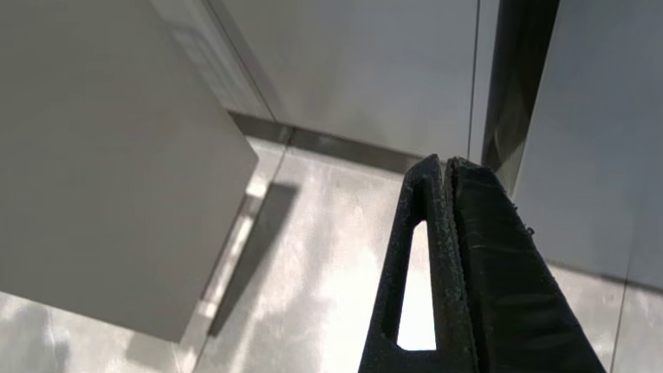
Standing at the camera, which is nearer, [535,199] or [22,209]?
[22,209]

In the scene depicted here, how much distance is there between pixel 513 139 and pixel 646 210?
0.629ft

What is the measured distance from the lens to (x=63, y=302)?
562 mm

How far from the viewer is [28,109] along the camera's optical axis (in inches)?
18.72

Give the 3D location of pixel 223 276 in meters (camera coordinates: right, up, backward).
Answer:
(-0.160, -0.136, -0.898)

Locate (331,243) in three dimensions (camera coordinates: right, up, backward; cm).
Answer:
(0.4, -8.5, -87.5)

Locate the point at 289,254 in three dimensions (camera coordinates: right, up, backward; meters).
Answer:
(-0.060, -0.103, -0.884)

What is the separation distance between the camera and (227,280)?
893mm

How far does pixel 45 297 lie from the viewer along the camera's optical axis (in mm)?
538

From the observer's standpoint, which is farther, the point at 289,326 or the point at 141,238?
the point at 289,326

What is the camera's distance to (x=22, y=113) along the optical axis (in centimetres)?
47.2

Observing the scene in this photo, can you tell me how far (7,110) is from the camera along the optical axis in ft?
1.504

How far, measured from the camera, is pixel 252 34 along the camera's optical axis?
0.674 metres

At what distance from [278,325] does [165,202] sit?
0.276m

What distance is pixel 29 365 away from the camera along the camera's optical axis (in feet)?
2.972

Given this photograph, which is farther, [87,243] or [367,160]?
[367,160]

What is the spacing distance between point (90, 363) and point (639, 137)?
80.7 centimetres

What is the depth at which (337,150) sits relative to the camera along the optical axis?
3.068ft

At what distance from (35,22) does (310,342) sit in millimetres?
538

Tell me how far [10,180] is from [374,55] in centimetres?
35.7

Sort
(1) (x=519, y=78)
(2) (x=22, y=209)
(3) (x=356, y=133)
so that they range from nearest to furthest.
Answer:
(2) (x=22, y=209), (1) (x=519, y=78), (3) (x=356, y=133)

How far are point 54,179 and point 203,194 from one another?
24.1 cm

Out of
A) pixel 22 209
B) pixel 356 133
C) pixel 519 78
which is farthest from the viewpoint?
pixel 356 133
